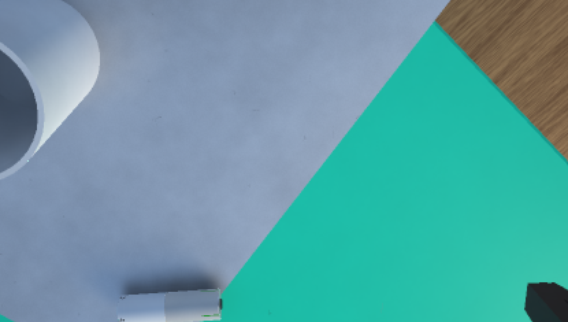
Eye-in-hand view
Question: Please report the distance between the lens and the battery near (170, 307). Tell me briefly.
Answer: Roughly 43.2cm from the viewpoint.

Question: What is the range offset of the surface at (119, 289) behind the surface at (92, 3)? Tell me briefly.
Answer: About 7.8cm.

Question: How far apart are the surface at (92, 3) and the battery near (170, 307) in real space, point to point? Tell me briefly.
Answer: They're about 20.8cm apart.

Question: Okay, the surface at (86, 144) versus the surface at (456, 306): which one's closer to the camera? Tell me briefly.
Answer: That's the surface at (86, 144).

